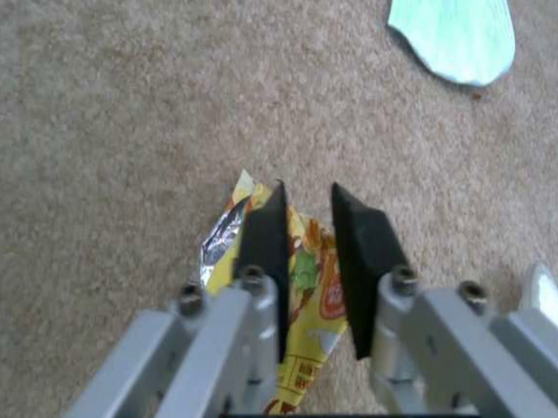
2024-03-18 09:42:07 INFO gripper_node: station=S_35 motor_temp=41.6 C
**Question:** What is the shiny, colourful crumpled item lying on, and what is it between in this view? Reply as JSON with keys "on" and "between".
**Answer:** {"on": "speckled brown floor", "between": "gripper fingers"}

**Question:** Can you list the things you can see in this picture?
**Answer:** Gripper, yellow wrapper, pale green piece, white object, brown floor

**Question:** Can you tell if point (546, 8) is closer to the camera than point (232, 204)? Return a boolean.
**Answer:** false

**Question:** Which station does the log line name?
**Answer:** S_35

**Question:** What's the distance from my viewpoint to the yellow wrapper at pixel (309, 274)?
**Answer:** 5.8in

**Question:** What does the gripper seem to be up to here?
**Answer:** It seems to be reaching down to pick up a piece of litter from the floor.

